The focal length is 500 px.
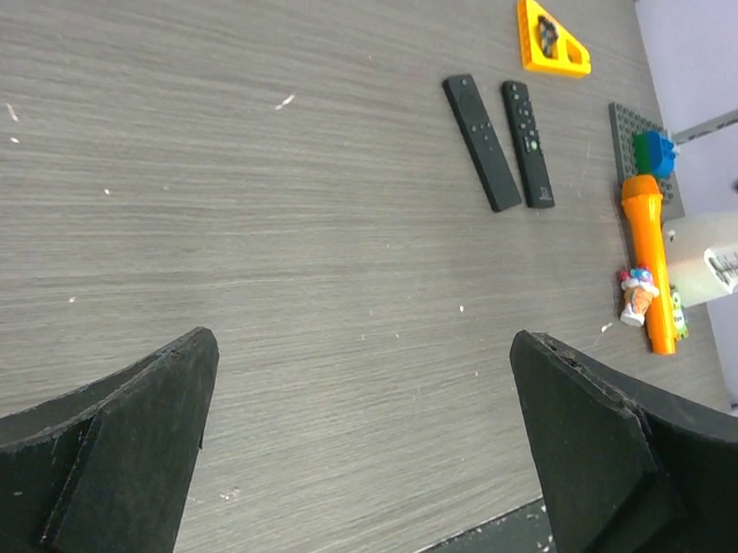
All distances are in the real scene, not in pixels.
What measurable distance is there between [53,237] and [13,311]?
48 mm

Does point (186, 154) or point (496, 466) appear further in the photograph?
point (496, 466)

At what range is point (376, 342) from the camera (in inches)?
16.16

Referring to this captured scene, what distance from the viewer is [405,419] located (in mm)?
410

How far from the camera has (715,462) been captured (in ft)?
0.203

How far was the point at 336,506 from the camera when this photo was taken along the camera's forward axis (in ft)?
1.190

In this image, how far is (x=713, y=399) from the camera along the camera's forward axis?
0.702 meters

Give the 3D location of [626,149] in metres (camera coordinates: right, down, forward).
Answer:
(0.366, -0.180, 0.691)

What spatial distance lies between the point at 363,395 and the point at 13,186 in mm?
271

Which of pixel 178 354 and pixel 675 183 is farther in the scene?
pixel 675 183

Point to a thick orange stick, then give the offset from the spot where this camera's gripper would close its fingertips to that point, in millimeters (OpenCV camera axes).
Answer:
[647,259], offset (358, -40, 478)

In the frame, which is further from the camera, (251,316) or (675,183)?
(675,183)

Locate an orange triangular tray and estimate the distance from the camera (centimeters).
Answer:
(552, 38), 61.5 centimeters

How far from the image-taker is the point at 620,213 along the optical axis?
2.173ft

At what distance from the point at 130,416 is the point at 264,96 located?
0.354 metres

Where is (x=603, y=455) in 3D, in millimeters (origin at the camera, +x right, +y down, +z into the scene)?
(44, 34, 92)

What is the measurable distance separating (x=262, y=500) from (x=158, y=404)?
26.3 centimetres

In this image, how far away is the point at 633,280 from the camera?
1.977ft

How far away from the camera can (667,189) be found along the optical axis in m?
0.729
